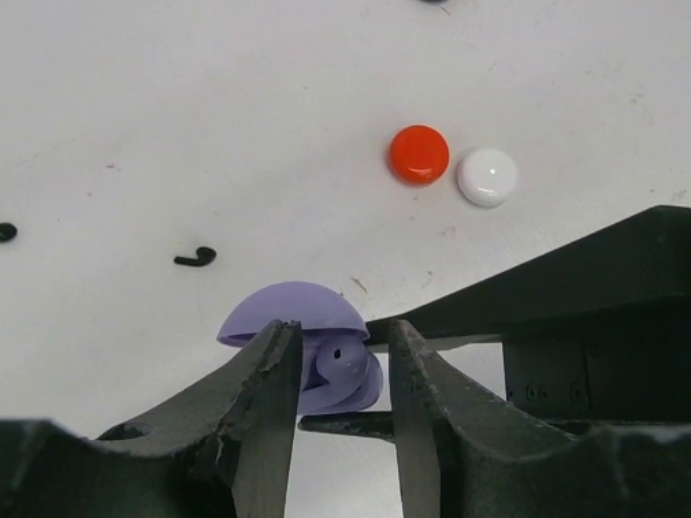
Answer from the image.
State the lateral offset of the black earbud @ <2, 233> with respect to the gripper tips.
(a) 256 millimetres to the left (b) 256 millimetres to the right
(a) 256 millimetres to the left
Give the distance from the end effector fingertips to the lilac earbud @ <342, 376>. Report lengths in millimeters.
21 millimetres
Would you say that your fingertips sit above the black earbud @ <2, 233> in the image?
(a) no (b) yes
(a) no
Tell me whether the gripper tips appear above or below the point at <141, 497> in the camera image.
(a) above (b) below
(a) above
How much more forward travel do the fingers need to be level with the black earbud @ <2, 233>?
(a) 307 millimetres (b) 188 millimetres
(b) 188 millimetres
